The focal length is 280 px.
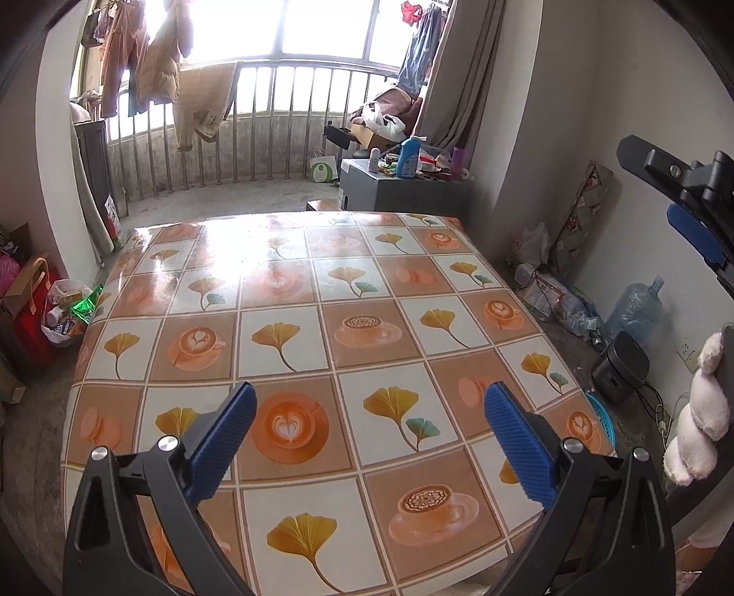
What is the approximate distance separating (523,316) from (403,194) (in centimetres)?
88.3

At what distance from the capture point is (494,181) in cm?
121.2

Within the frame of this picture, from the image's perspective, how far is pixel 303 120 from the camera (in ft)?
6.089

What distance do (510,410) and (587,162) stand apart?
181.2 centimetres

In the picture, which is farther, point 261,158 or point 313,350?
point 261,158

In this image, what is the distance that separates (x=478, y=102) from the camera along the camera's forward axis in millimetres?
1119

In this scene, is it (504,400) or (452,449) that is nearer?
(504,400)

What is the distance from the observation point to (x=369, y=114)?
1350 mm

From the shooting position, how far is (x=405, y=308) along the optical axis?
1.150 ft

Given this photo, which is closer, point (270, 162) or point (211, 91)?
point (211, 91)

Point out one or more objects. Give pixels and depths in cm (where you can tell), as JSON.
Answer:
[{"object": "blue trash basket", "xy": [604, 421]}, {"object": "water jug", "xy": [635, 309]}, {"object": "dark cooker", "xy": [620, 361]}, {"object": "table", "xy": [320, 284], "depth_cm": 36.2}]

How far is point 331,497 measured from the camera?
0.177m

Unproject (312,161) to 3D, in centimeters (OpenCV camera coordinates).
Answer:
(-45.0, -120.4, 206.0)

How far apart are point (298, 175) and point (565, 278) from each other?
216.7 centimetres

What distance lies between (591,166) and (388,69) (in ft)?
5.653

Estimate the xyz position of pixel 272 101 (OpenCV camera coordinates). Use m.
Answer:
(-0.736, -1.600, 1.655)

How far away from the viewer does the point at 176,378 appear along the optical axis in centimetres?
22.6

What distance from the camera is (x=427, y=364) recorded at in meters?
0.290
